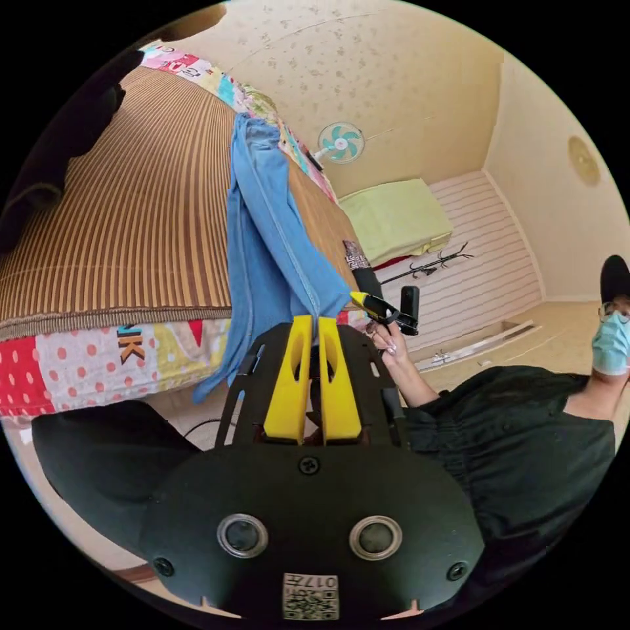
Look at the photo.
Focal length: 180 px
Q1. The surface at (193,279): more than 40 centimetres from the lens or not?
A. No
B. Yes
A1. A.

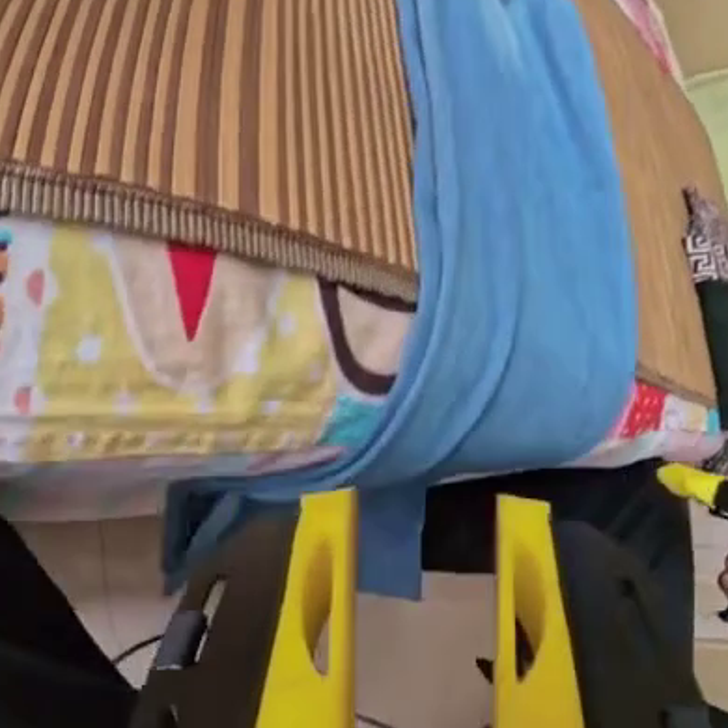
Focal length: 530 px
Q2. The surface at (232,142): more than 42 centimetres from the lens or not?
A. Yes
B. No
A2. B.

